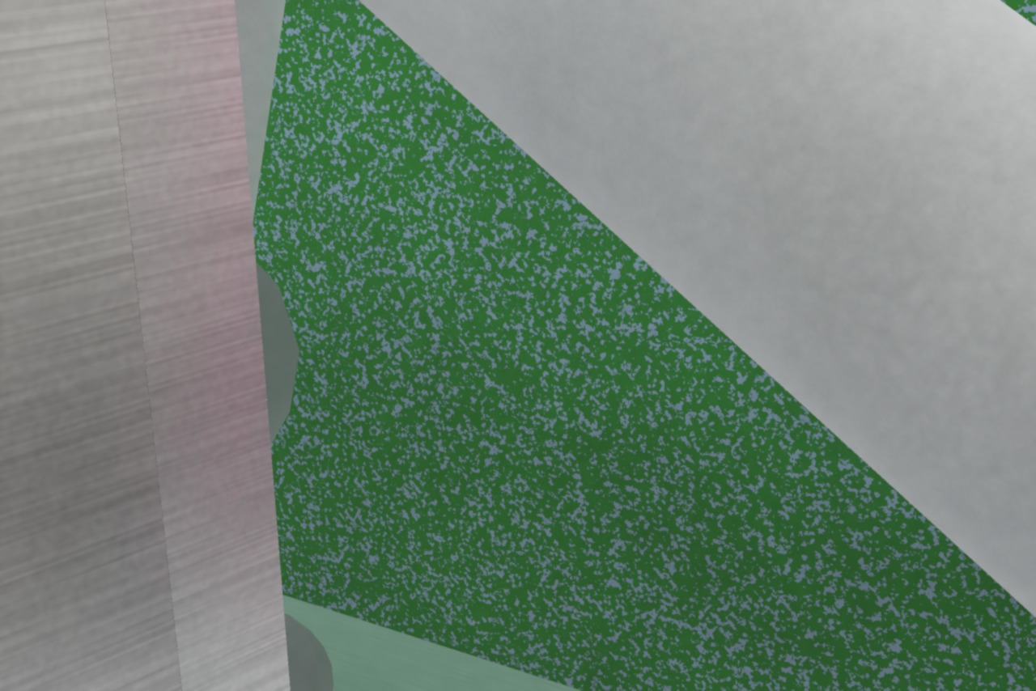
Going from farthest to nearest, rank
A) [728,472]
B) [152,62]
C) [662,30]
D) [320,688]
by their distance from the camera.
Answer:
[728,472] > [320,688] > [662,30] > [152,62]

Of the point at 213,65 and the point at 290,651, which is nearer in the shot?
the point at 213,65

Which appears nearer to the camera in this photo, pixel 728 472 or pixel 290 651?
pixel 290 651

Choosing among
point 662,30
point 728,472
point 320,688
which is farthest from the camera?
point 728,472

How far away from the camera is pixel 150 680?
125 millimetres

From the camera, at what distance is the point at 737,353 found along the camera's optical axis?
21.79 inches

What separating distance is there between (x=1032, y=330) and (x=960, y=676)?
40.0 centimetres

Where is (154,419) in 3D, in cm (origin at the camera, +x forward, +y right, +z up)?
(13.2, -3.3, -0.7)

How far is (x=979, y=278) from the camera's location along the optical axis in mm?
186

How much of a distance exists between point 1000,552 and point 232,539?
0.355 feet

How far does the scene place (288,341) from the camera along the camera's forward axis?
388mm

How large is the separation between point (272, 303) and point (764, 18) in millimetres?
207

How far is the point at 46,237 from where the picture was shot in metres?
0.108

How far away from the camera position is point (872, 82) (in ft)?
0.643

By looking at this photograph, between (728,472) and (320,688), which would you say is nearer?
(320,688)

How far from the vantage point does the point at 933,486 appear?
0.200m

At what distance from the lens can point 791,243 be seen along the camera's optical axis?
7.87 inches

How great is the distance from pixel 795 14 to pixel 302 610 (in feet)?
1.088

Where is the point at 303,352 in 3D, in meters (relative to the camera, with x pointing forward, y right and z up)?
(0.667, -0.098, -0.003)

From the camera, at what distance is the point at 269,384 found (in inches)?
14.44

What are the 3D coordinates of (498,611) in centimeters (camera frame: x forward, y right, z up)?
(65.7, -0.9, -11.9)

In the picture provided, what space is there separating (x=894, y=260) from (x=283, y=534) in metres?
0.554
